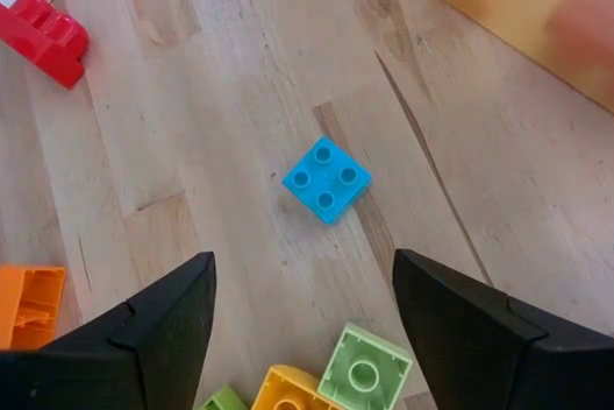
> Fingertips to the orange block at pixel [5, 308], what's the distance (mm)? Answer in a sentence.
From the end effector fingertips to the orange block at pixel [5, 308] it is 194 millimetres.
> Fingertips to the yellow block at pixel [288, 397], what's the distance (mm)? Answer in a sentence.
From the end effector fingertips to the yellow block at pixel [288, 397] it is 95 millimetres.
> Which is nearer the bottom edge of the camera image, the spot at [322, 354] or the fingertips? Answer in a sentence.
The spot at [322, 354] is closer to the bottom edge than the fingertips.
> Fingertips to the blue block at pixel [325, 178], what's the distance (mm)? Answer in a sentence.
From the end effector fingertips to the blue block at pixel [325, 178] it is 84 millimetres.
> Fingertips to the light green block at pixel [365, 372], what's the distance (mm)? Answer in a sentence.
From the end effector fingertips to the light green block at pixel [365, 372] it is 86 millimetres.
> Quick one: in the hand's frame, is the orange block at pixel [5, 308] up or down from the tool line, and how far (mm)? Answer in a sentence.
In the gripper frame, the vertical correction needed to align with the orange block at pixel [5, 308] is 70 millimetres down.
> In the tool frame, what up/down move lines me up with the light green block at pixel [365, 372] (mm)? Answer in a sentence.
The TCP, moving up or down in the gripper's frame to center on the light green block at pixel [365, 372], needs to go 72 millimetres down.
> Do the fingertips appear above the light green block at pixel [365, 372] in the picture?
Yes.
